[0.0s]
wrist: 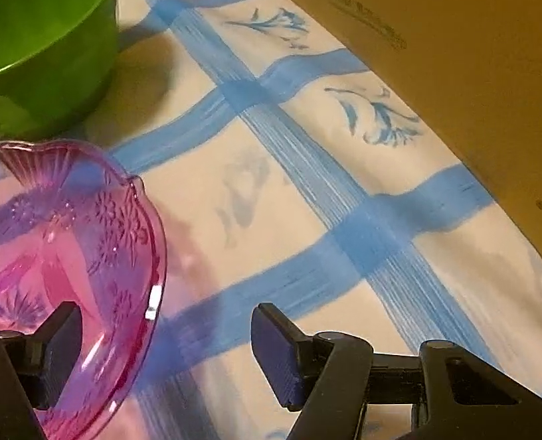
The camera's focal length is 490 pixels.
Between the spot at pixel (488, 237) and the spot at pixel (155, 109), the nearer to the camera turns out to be the spot at pixel (488, 237).
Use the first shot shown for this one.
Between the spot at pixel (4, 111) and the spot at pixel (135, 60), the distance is 4.2 inches.
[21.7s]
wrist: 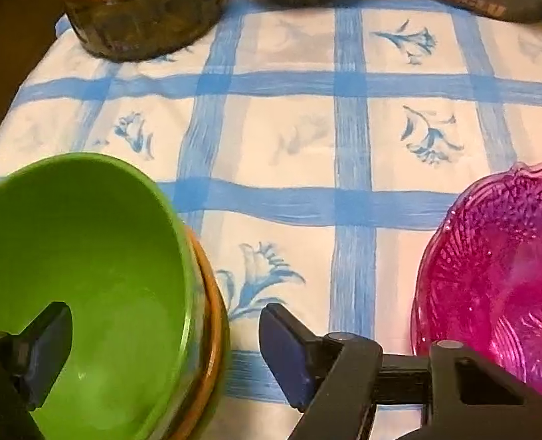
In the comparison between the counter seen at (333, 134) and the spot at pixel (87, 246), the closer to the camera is the spot at pixel (87, 246).
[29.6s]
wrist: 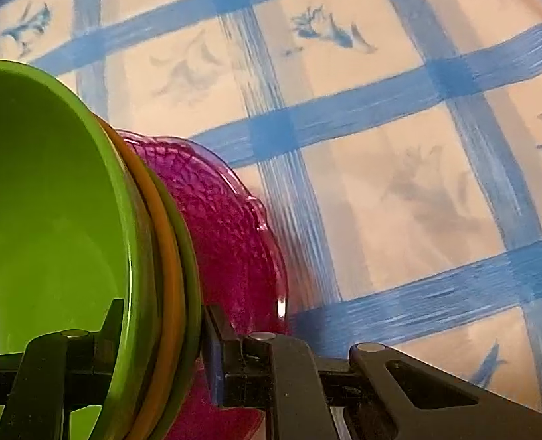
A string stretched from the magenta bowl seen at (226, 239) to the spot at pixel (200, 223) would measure 0.5 inches.
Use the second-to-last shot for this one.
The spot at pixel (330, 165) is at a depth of 13.5 inches.
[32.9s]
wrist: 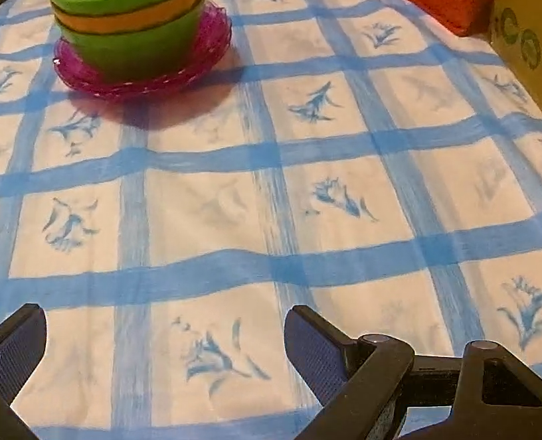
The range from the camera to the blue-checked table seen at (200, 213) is 14.6 inches.
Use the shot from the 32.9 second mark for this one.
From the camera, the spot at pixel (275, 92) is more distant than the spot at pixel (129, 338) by 6.3 inches.
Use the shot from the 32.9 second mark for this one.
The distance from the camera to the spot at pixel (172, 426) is 10.7 inches.
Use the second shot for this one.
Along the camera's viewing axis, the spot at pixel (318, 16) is 17.2 inches out.
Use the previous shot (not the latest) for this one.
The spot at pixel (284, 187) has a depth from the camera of 10.5 inches.
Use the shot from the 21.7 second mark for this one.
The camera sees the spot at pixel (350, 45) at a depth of 16.1 inches.
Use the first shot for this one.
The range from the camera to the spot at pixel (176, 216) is 9.9 inches.
